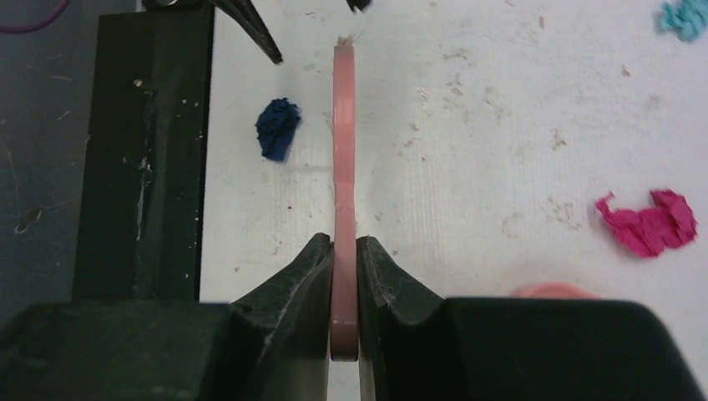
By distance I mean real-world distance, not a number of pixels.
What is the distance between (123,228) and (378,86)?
0.996ft

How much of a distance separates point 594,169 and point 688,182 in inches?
3.15

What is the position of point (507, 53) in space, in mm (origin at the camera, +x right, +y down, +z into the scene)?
(156, -147, 361)

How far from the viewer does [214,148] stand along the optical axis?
1.246 ft

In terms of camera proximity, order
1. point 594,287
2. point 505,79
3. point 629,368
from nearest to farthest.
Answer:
point 629,368
point 594,287
point 505,79

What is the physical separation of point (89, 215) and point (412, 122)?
1.158 ft

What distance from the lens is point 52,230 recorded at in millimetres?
384

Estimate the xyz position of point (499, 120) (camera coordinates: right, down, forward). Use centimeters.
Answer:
(14.5, -7.7, 35.2)

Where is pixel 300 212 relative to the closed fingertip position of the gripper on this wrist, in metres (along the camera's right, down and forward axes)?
(-0.048, -0.006, 0.211)

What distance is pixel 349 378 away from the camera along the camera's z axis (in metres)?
0.332

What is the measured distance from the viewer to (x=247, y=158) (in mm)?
374

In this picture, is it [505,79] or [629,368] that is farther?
[505,79]

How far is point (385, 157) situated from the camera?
35.9cm

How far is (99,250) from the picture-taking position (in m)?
0.374

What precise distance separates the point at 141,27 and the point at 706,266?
2.013 ft

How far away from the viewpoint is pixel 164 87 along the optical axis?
0.395 meters

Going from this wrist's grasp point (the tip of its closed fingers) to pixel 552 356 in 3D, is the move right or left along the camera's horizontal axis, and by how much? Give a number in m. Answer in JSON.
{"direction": "right", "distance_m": 0.020}

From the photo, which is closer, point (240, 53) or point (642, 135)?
point (642, 135)

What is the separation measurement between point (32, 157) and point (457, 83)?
46.9 cm

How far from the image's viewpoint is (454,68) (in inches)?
14.35

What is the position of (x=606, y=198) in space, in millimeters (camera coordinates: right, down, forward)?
(234, -1, 329)

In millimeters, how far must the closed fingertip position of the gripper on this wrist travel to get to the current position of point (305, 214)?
214

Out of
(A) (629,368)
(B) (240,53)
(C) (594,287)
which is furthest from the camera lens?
(B) (240,53)

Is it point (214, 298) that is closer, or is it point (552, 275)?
point (552, 275)

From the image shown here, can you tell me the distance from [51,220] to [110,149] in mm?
99

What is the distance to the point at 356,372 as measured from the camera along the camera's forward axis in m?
0.332

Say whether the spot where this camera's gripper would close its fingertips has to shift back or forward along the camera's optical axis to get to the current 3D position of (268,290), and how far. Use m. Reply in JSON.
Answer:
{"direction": "back", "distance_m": 0.063}
